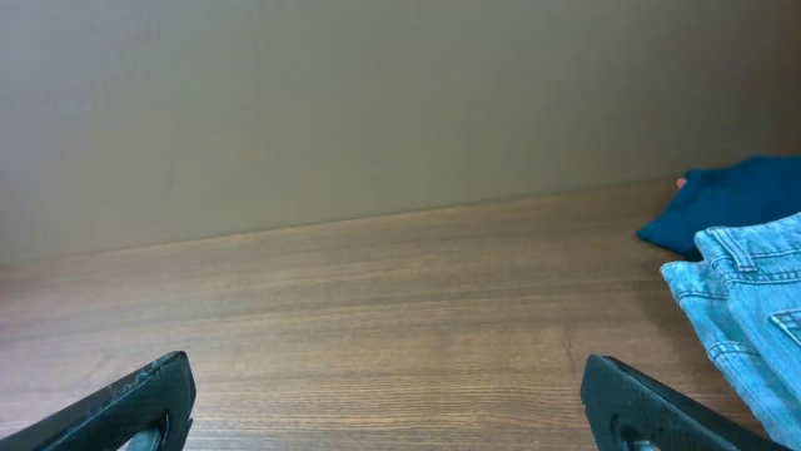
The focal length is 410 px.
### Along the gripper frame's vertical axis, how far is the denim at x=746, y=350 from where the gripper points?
11.7 centimetres down

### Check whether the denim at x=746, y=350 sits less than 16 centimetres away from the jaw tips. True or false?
false

